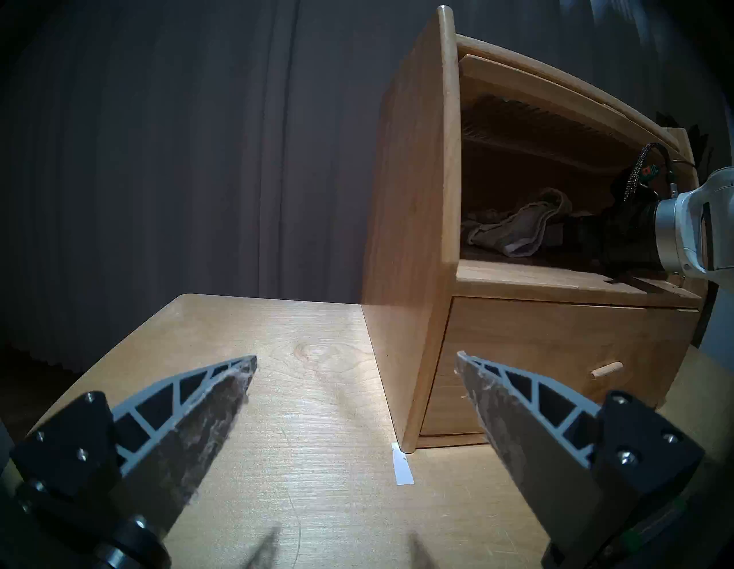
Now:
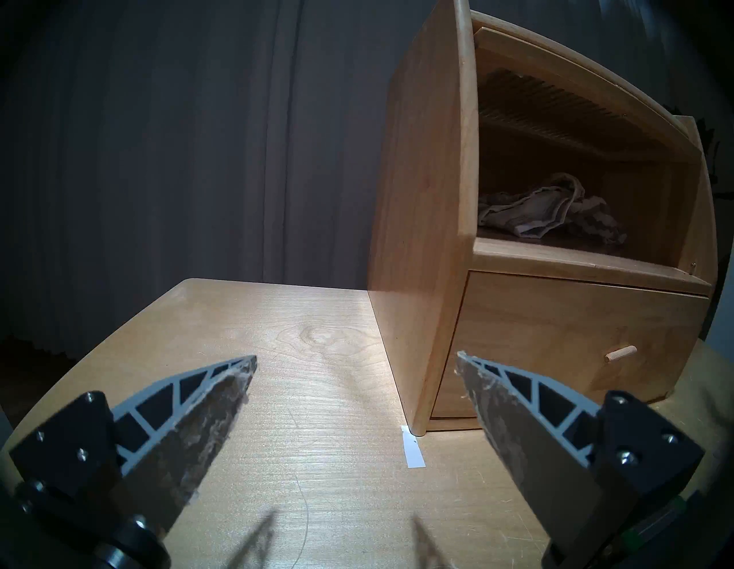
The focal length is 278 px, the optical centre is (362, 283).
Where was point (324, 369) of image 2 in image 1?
[316, 386]
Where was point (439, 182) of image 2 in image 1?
[424, 208]
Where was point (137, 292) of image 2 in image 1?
[133, 304]
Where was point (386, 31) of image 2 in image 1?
[379, 46]
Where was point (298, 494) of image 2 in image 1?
[291, 511]
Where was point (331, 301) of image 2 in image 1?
[325, 317]
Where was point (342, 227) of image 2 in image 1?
[337, 240]
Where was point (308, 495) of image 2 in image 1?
[300, 511]
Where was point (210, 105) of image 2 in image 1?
[205, 120]
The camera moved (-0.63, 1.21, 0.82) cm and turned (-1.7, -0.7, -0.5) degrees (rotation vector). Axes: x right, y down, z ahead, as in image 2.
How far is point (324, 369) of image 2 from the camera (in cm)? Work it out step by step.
Match in image 1: (316, 386)
Lens distortion: small
Without the rotation = (316, 386) rotated by (1.7, 0.7, 0.5) degrees = (319, 376)
Shift in y = 376 - 369 = 7 px, too small to triangulate
Estimated depth: about 31.8 cm
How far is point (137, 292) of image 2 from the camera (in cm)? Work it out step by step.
Match in image 1: (133, 304)
Lens distortion: too large to triangulate
Estimated depth: about 101.2 cm
